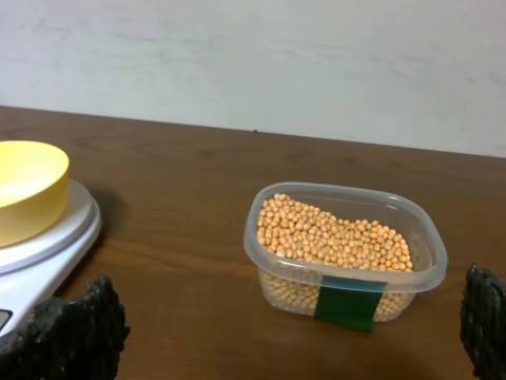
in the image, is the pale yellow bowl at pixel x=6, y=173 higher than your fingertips Yes.
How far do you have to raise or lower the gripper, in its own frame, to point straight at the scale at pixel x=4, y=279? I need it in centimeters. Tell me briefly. Move the gripper 10.4 cm down.
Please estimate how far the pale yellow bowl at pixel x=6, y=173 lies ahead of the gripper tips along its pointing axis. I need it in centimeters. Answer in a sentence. Only counting the approach direction, the pale yellow bowl at pixel x=6, y=173 is forward of the fingertip plane by 22.6 cm.
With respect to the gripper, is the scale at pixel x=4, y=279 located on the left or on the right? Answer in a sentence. With respect to the fingers, the scale at pixel x=4, y=279 is located on the left.
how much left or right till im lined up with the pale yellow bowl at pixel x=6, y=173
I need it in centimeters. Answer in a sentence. The left/right gap between the gripper fingers and the pale yellow bowl at pixel x=6, y=173 measures 26.5 cm to the left.
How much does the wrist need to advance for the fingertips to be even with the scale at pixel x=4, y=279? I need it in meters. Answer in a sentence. Only counting the approach direction, the scale at pixel x=4, y=279 is forward of the fingertip plane by 0.138 m.
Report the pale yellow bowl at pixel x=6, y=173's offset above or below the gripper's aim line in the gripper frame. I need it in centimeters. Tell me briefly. It's 5.0 cm down in the gripper's frame.
